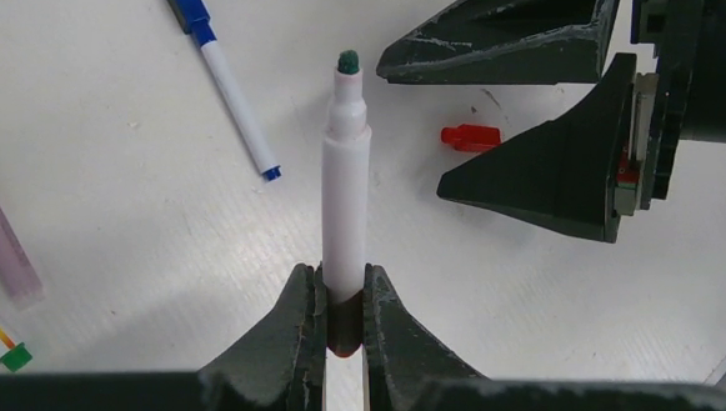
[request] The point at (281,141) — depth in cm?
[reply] Looks like 26.9 centimeters.
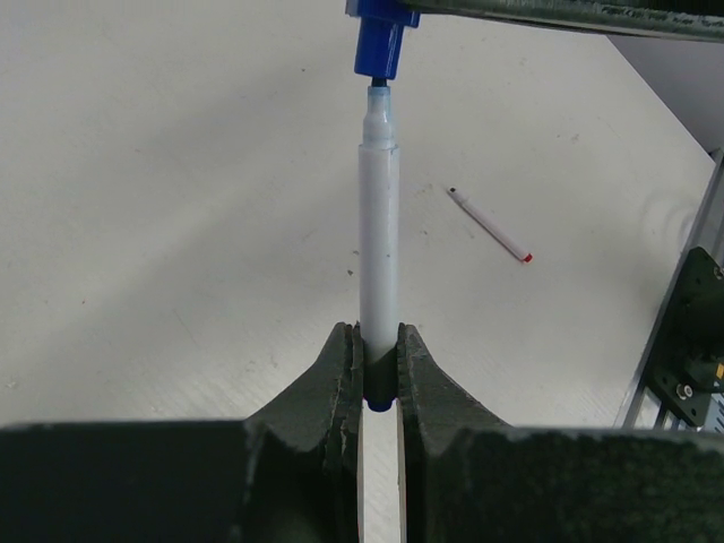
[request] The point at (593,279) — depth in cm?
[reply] Looks like 42.4 centimeters.
